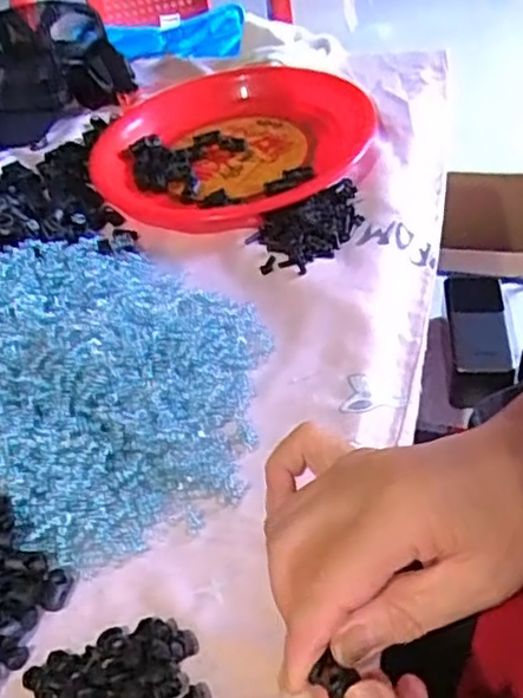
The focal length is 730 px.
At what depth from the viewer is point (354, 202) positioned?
615mm

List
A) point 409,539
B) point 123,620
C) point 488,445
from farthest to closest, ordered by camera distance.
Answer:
point 123,620 > point 488,445 > point 409,539

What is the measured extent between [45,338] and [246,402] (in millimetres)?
150

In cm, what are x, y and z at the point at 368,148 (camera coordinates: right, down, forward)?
(9.5, -17.8, 65.2)

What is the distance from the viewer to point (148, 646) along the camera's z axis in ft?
1.15

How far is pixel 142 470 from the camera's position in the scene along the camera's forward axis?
1.409ft

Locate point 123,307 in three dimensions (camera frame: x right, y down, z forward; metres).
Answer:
(-0.098, -0.029, 0.525)

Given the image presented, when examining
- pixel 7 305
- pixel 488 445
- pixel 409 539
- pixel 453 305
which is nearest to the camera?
pixel 409 539

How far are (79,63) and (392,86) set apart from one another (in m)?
0.35

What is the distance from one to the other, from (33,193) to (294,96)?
277 millimetres

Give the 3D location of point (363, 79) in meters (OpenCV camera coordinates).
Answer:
(0.110, -0.291, 0.798)

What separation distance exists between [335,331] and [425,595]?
0.822ft

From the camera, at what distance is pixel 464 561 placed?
265 millimetres

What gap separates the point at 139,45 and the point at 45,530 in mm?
1370

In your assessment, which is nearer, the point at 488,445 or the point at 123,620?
the point at 488,445

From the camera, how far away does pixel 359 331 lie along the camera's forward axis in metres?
0.50

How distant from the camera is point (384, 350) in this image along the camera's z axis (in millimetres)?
494

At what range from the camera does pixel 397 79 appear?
0.80 metres

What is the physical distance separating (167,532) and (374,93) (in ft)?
1.81

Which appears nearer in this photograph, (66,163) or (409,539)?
(409,539)

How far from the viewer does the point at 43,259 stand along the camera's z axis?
0.58 metres

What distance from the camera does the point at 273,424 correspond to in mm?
453
